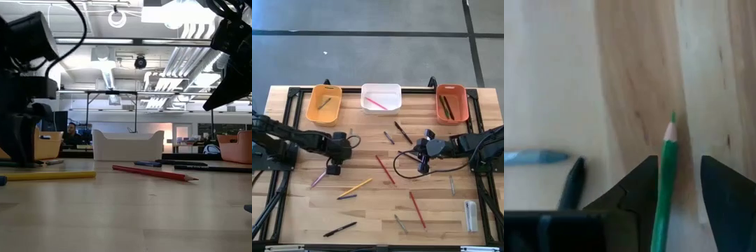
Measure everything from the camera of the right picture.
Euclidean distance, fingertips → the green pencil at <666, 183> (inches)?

approximately 0.4 inches

